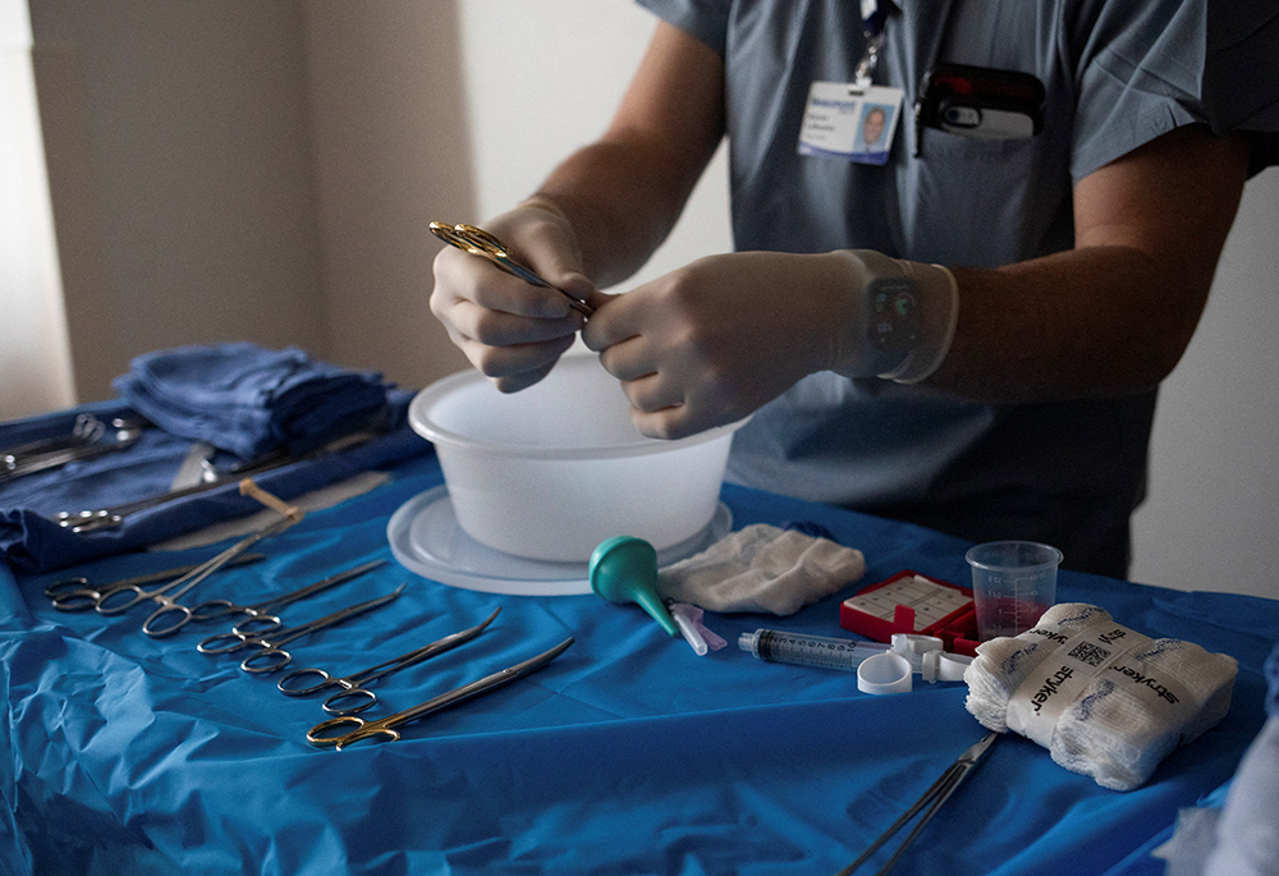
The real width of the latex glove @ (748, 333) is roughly 95 millimetres.
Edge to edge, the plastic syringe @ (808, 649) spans 17 millimetres.
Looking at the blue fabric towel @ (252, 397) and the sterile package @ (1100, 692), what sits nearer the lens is the sterile package.
